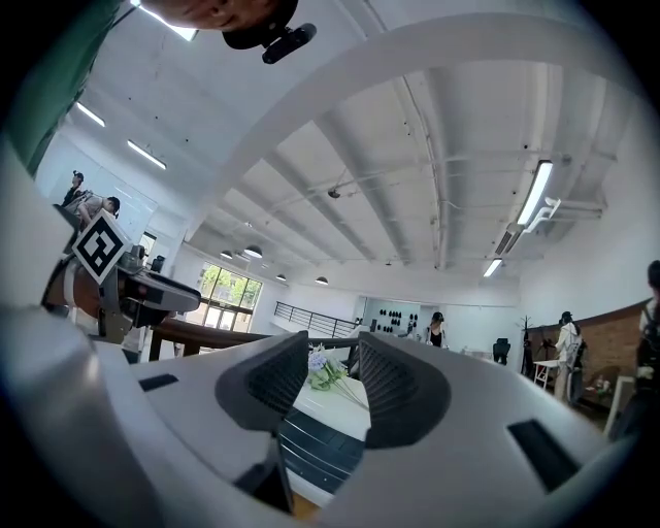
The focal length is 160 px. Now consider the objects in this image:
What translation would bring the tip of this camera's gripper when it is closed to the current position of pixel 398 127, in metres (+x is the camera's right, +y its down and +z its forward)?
(0.913, -1.898, 1.595)

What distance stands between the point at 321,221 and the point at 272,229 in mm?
2358

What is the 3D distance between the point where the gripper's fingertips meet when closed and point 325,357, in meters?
0.330

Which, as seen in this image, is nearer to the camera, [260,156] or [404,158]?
[260,156]

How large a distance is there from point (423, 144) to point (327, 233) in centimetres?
410.2

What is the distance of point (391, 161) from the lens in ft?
7.461

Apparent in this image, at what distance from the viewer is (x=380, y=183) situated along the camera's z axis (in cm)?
280.8

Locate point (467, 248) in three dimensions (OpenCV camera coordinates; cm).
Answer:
(375.3, -31.2, 357.8)

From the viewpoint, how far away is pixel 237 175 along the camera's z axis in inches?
49.97

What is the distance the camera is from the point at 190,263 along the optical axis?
19.297 feet

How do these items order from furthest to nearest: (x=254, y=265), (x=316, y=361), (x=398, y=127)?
(x=254, y=265) → (x=398, y=127) → (x=316, y=361)

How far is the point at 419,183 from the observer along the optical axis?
2505 mm

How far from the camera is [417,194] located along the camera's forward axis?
2.769 meters

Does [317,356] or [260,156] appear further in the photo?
[260,156]

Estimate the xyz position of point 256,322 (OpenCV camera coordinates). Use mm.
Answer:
(-3995, 3261, 7239)

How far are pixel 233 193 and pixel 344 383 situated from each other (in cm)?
553.5

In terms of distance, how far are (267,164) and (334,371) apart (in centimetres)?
388.2

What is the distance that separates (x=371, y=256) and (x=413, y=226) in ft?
9.222

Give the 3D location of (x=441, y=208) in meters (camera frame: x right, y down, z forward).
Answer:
(2.102, -0.980, 2.603)

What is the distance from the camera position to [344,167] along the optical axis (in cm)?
273.0

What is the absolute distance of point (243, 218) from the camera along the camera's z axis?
5353 mm

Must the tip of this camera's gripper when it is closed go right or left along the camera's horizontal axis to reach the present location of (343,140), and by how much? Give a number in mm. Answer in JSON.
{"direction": "right", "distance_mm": 171}

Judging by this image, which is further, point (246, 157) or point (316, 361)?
point (246, 157)

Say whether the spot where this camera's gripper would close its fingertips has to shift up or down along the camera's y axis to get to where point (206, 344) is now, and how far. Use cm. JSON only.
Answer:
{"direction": "down", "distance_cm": 31.8}

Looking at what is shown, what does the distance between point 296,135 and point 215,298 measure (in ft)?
26.291

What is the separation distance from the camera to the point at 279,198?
419.0 centimetres

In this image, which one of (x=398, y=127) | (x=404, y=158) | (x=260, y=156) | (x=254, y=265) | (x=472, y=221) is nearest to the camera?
(x=260, y=156)
